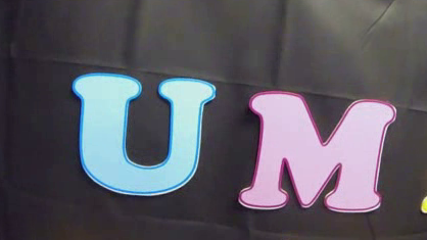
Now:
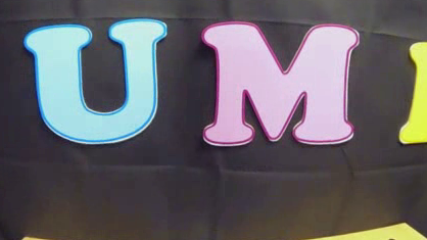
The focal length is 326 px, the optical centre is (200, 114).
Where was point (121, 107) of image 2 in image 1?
[161, 163]
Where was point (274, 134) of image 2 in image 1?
[306, 201]
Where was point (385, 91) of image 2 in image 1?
[414, 164]
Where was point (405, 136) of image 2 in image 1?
[426, 205]
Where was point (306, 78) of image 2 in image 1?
[343, 150]
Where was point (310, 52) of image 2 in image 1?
[349, 126]
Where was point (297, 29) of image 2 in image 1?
[340, 102]
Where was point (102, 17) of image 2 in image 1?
[153, 72]
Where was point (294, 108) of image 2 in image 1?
[329, 178]
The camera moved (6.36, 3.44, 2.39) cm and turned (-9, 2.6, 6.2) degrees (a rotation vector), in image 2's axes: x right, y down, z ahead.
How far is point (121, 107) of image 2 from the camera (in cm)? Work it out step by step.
In image 1: (161, 163)
Lens distortion: too large to triangulate
Estimated depth ≈ 70.8 cm
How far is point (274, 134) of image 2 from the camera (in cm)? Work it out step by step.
In image 1: (306, 201)
Lens distortion: too large to triangulate
Estimated depth ≈ 71.4 cm
